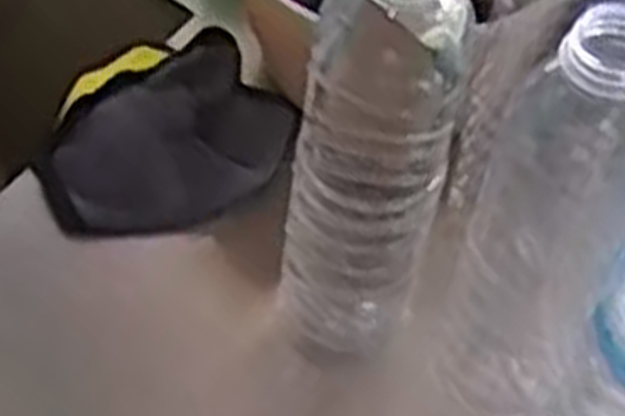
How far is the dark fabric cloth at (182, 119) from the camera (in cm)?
65.0
